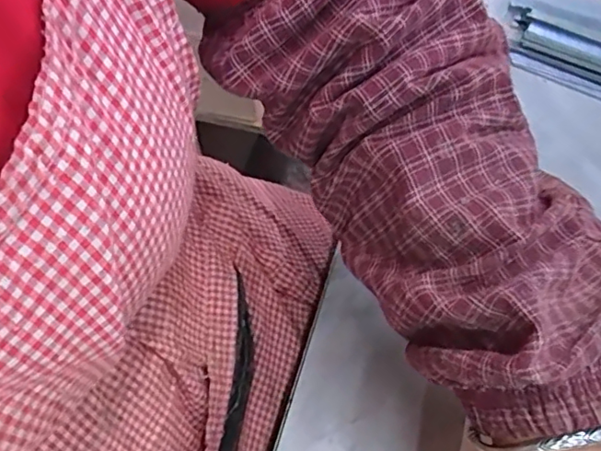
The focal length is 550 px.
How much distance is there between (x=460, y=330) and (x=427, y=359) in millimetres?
16

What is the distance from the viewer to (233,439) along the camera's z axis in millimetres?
303

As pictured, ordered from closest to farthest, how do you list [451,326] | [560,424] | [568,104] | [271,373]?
[560,424]
[451,326]
[271,373]
[568,104]

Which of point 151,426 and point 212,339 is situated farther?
point 212,339

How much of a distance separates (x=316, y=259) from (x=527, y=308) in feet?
0.75

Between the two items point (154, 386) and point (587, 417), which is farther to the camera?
point (154, 386)

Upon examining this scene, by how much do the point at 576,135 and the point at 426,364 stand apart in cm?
29.0

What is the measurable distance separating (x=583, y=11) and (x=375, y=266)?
36.9 centimetres

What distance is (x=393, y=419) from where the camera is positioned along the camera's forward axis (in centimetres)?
29.3

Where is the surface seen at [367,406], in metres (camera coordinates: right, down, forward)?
(0.037, 0.099, 0.297)

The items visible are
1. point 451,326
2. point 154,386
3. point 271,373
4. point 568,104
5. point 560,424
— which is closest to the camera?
point 560,424

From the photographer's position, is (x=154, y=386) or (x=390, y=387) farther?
(x=390, y=387)

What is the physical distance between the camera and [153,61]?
0.18 meters

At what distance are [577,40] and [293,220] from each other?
10.49 inches

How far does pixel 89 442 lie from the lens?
23.0 centimetres

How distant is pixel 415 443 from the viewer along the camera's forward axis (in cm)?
28.8

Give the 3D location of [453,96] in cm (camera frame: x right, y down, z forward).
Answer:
(5.7, -4.8, 20.2)

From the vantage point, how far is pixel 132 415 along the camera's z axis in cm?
24.9

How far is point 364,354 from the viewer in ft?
1.02

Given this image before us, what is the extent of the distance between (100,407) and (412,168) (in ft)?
0.54

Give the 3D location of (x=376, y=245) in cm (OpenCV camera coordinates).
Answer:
(3.4, 0.9, 23.7)

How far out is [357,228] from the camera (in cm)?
24.3

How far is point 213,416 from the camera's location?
0.940ft
